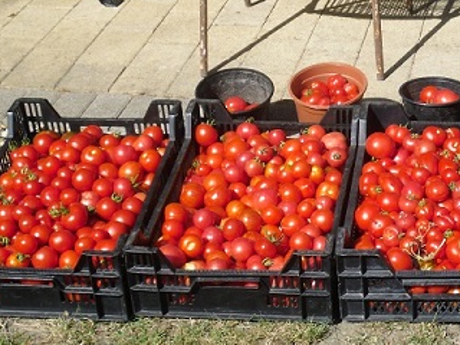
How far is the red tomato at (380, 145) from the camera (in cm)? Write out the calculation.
Edges: (365, 145), (396, 145)
Actual size ~ 7.0 cm
Apparent size = 396 - 365 = 31 px
Focal length ~ 1150 px
Depth = focal length * actual size / apparent size = 1150 * 7.0 / 31 = 259.7 cm
